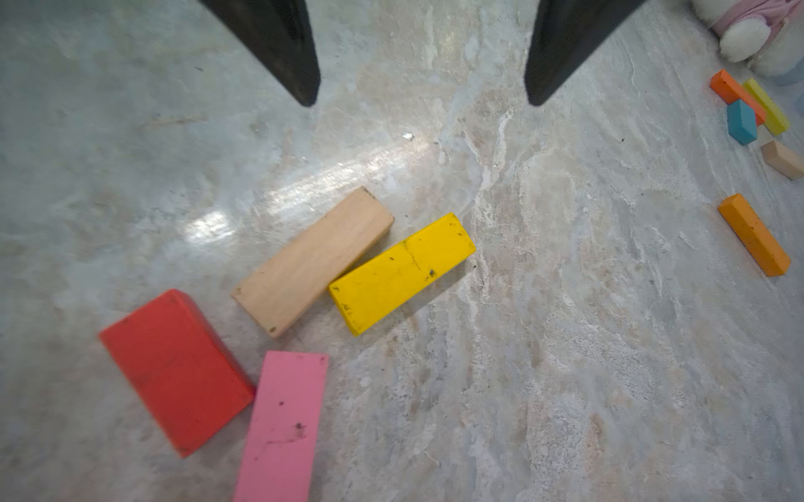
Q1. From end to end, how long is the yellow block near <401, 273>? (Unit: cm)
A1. 9 cm

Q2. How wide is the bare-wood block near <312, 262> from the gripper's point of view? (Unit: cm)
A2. 3 cm

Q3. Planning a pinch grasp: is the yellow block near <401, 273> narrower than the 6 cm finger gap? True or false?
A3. true

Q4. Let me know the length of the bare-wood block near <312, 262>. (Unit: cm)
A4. 9 cm

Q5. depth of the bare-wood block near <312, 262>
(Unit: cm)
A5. 15 cm

